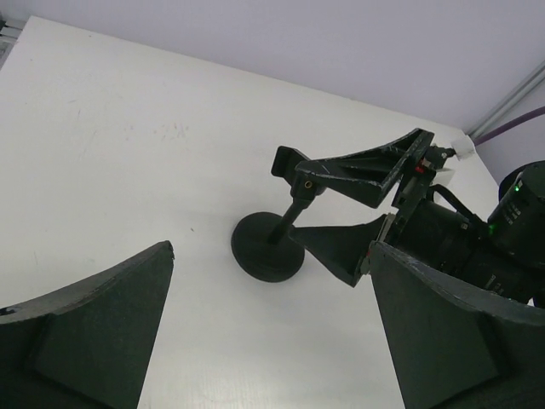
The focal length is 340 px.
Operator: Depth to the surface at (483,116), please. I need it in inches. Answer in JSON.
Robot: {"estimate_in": 38.5}
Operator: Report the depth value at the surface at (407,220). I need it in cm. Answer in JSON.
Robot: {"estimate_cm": 28.1}
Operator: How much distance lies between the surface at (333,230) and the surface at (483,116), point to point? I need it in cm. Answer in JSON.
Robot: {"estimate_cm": 89.5}
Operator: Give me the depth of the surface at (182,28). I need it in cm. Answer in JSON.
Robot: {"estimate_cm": 66.8}
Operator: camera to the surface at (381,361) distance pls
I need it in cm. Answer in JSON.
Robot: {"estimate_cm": 45.3}
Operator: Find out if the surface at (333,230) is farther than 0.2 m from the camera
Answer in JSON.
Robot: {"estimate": true}
